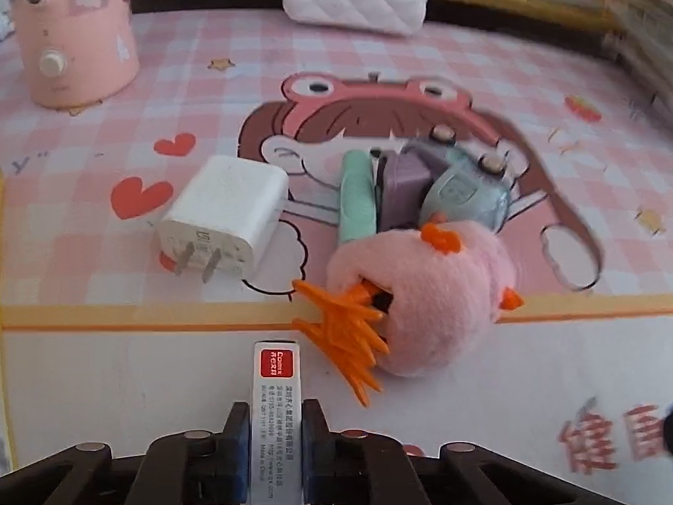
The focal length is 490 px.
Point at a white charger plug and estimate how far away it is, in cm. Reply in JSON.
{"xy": [224, 217], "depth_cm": 20.0}
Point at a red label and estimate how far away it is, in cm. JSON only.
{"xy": [277, 363], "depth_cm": 13.7}
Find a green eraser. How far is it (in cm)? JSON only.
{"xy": [358, 197], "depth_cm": 21.4}
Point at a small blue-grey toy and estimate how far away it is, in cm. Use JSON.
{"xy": [466, 190], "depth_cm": 20.1}
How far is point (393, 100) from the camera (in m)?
0.316
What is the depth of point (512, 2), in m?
0.412
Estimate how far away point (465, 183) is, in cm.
20.2
